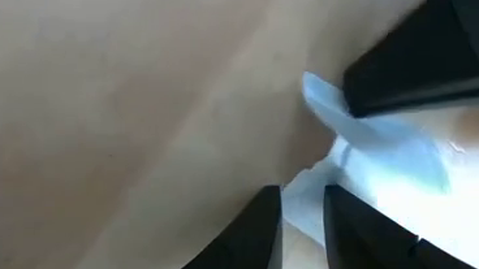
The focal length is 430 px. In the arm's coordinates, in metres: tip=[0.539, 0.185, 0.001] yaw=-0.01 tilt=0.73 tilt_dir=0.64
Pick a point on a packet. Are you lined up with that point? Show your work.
Packet: pixel (310, 181)
Spot straight below the gripper: (297, 208)
Offset right in the image ≈ 0.004 m
Offset up in the image ≈ 0.007 m
Image right, in the arm's axes = (cos(yaw), sin(yaw)) = (cos(-0.01), sin(-0.01)) = (1.000, -0.010)
Image up, in the arm's axes = (-sin(yaw), cos(yaw)) = (0.010, 1.000)
Move = offset right × image right + offset up × image up = 0.004 × (1.000, -0.010) + 0.007 × (0.010, 1.000) = (0.004, 0.007) m
New position = tip + move = (0.539, 0.185) + (0.004, 0.007) = (0.543, 0.192) m
Length of the move = √(0.004² + 0.007²) = 0.008 m
Lined up (within 0.02 m)? 0.008 < 0.02, so yes
